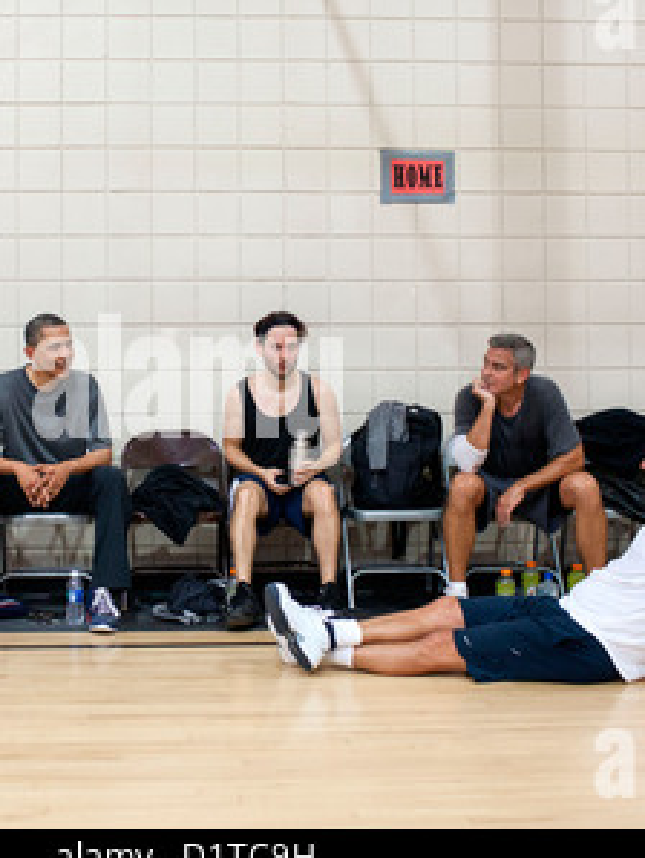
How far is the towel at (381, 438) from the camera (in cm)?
525.0
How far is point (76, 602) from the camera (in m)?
4.902
